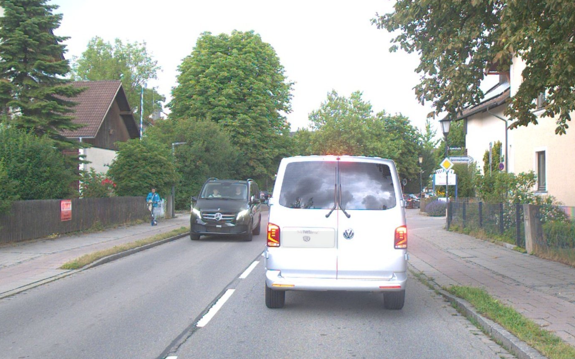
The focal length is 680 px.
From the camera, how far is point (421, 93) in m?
12.7

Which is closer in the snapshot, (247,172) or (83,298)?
(83,298)

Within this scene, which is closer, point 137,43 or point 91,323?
point 91,323

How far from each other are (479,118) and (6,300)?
44.3m

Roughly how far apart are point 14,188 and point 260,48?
44.7 metres

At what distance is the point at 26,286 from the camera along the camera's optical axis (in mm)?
11188

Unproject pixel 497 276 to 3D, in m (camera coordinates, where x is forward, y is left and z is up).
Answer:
(11.86, -3.74, -1.65)

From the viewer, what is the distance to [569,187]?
21.5 metres

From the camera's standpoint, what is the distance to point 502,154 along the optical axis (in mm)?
44699

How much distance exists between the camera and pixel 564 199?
2190 centimetres

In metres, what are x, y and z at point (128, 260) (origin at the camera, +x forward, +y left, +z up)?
(15.25, 3.53, -1.72)

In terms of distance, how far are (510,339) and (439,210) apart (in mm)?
35019

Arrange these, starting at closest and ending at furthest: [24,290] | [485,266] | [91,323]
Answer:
[91,323], [24,290], [485,266]

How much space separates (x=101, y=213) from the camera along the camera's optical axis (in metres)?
24.3

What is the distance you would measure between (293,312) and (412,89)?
573 centimetres

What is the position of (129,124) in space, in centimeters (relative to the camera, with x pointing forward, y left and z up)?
(5409, 1240, 408)

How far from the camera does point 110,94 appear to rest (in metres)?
49.3

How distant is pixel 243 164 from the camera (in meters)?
54.8

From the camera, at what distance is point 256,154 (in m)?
55.7

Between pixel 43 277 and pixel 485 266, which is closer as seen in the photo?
pixel 43 277

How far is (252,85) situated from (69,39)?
33664 mm

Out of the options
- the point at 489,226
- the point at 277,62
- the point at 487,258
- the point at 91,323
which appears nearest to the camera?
the point at 91,323

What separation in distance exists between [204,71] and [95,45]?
346 inches
